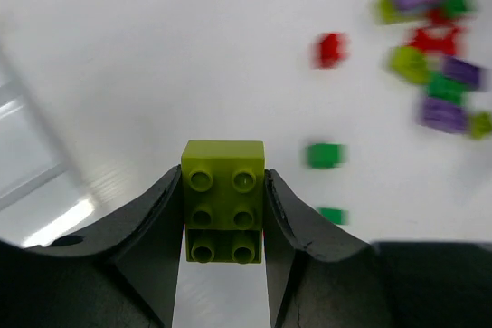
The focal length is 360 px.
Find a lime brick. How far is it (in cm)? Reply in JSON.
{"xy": [223, 201], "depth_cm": 13.4}
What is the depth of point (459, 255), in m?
0.03
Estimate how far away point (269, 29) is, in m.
0.41
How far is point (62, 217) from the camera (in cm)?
30.8
